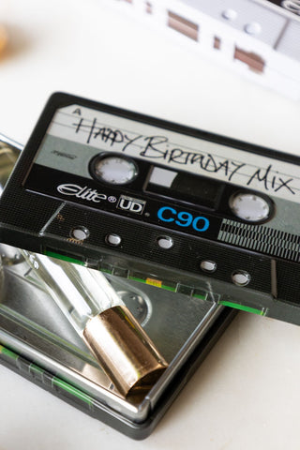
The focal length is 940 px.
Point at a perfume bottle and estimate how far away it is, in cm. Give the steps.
Pixel: (101, 323)
Edges: (24, 250), (154, 383)
Span in the image = √((154 - 24)² + (383 - 250)²) = 186 px
True span ≈ 5.2 cm
Depth = focal length · true span / span in the image = 940 · 5.2 / 186 = 26.3 cm
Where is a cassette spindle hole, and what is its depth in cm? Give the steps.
Pixel: (249, 206)
Edges: (230, 200), (269, 214)
Span in the image = √((269 - 230)² + (214 - 200)²) = 41 px
True span ≈ 1.3 cm
Depth = focal length · true span / span in the image = 940 · 1.3 / 41 = 29.8 cm
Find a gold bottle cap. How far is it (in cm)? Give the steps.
Pixel: (124, 351)
Edges: (98, 314), (150, 388)
Span in the image = √((150 - 98)² + (388 - 314)²) = 90 px
True span ≈ 2.5 cm
Depth = focal length · true span / span in the image = 940 · 2.5 / 90 = 26.1 cm
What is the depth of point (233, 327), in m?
0.287
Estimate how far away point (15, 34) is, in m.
0.377
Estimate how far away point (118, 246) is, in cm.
27.4
